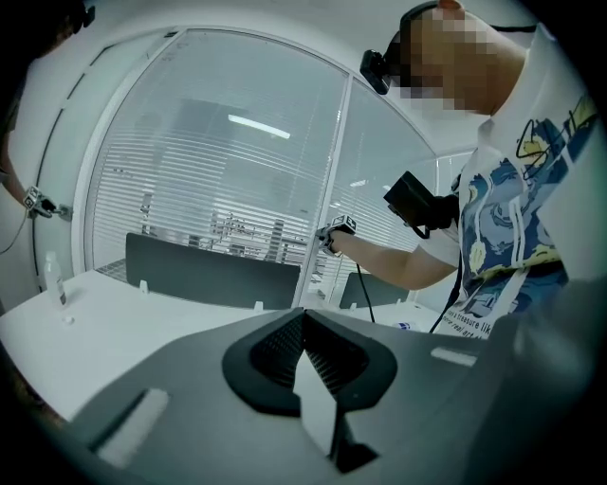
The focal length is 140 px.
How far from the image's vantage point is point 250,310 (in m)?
0.59

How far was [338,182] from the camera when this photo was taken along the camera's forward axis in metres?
0.70

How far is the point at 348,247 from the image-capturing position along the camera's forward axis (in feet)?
1.50

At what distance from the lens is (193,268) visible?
0.49m

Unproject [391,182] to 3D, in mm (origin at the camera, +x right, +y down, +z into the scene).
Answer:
(597, -392, 844)

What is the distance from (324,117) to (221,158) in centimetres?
57.4

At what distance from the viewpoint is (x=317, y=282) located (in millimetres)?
724

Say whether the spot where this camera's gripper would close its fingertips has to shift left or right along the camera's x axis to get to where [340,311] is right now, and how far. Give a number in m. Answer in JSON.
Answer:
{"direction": "right", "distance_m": 0.209}

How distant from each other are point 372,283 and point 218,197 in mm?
953

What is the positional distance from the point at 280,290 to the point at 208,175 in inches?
22.87

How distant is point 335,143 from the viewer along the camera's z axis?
665 millimetres

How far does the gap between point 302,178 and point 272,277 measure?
0.47 m

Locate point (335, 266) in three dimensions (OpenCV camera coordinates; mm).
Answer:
(171, 143, 746)

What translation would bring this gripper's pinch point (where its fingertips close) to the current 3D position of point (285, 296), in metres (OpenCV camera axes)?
(-0.093, 0.215, 0.533)

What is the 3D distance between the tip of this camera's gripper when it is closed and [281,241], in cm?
53.0

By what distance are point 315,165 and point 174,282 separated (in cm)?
81.9

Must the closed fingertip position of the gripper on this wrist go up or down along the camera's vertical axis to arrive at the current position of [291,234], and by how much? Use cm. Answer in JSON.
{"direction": "up", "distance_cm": 7.9}

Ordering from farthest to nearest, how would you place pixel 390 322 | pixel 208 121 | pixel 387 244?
pixel 387 244, pixel 390 322, pixel 208 121

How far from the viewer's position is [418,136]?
94.9cm

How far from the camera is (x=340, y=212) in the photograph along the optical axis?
0.73 meters

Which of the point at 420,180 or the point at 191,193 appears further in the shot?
the point at 420,180

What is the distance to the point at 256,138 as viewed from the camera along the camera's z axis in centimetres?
53.4

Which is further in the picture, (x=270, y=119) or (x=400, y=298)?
(x=400, y=298)

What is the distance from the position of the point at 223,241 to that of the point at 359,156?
84.3cm

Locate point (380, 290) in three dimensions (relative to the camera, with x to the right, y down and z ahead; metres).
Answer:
(0.529, 0.345, 0.877)

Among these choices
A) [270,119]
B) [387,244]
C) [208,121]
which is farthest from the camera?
[387,244]

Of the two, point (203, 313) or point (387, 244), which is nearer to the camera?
point (203, 313)
